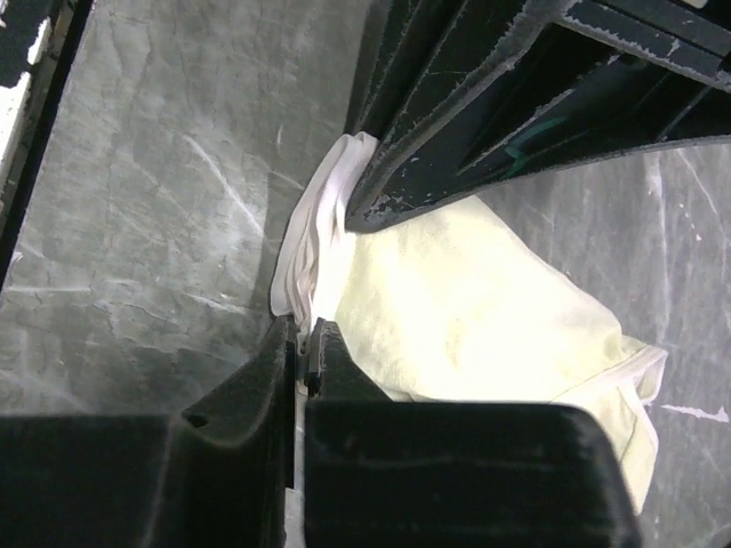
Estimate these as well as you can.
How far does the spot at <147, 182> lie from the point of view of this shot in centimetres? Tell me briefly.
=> 12.5 cm, roughly.
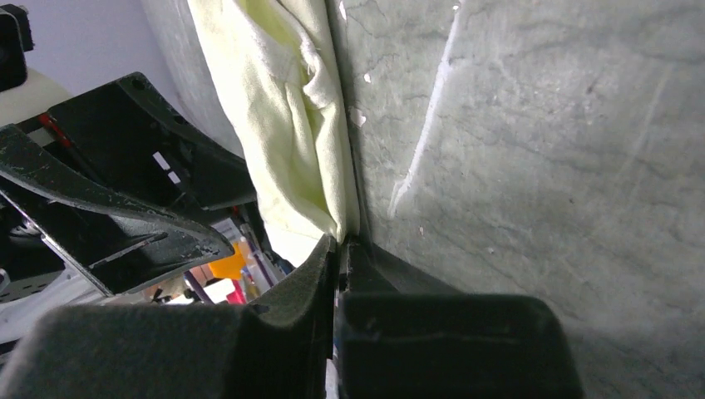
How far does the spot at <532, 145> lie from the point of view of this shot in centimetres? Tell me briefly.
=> 6.0 cm, roughly.
